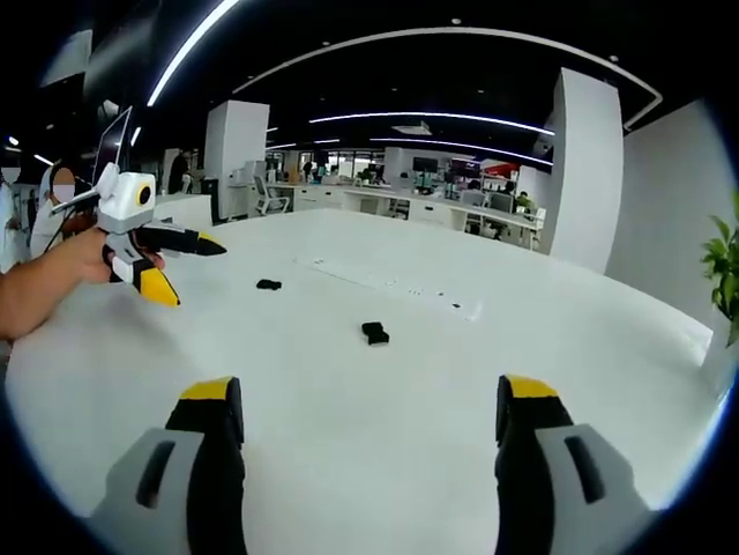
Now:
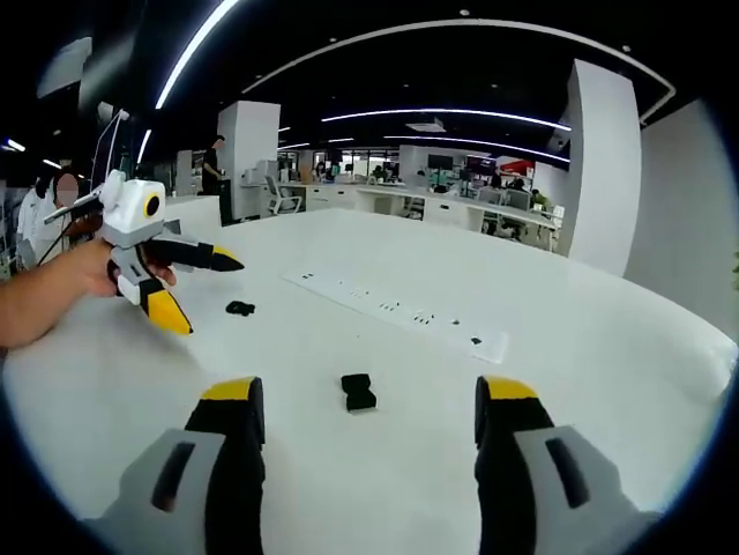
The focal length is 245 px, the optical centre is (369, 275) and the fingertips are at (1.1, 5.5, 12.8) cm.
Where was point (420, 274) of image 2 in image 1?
[412, 263]
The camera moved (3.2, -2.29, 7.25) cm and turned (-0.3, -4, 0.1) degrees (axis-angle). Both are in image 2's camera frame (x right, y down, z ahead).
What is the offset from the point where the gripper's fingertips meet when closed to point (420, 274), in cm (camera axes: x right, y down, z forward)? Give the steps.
Same point in image 1: (412, 263)
Lens distortion: small
With the camera's turn undone = (412, 263) rotated by (0.3, 4, -0.1) degrees = (430, 261)
Disparity in y = 261 − 274 = -13 px
Pixels from centre = 261 − 275 = -14 px
Depth = (focal length × move down − pixels from centre × move ahead) ÷ disparity = (245 × (-2.29) − (-14) × 7.25) ÷ (-13) = (-561.05 − (-101.5)) ÷ (-13) = -459.55 ÷ (-13) = 35.4 cm
Right of the camera ≈ 7.6 cm
Down from the camera ≈ -0.1 cm
From the fingertips = (right, down, depth) − fingertips = (7.6, -0.1, 35.4) − (1.1, 5.5, 12.8) = (6.5, -5.6, 22.6) cm
Between the fingers? no
